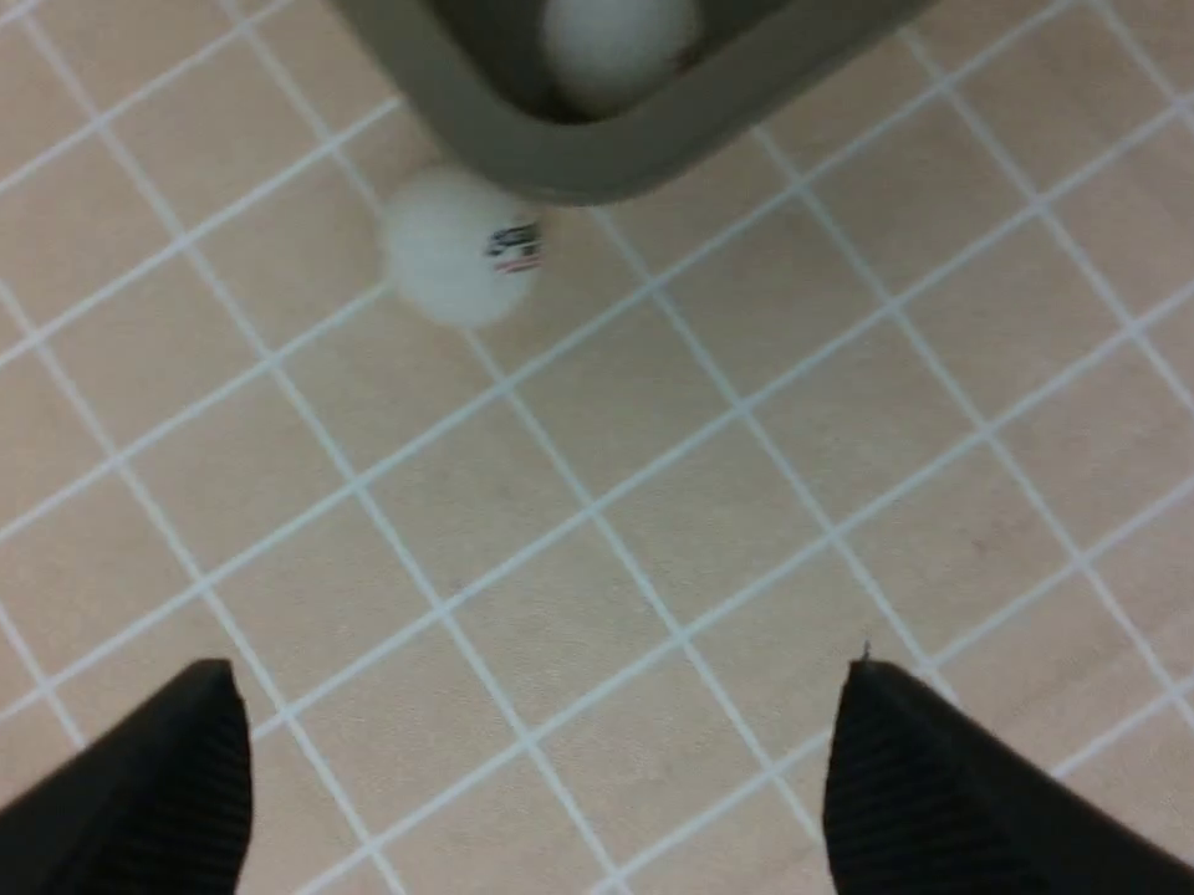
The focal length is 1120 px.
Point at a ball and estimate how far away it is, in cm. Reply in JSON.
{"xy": [460, 231], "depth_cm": 25.6}
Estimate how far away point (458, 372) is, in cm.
29.1
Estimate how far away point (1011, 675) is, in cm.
28.2
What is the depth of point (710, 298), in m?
0.292
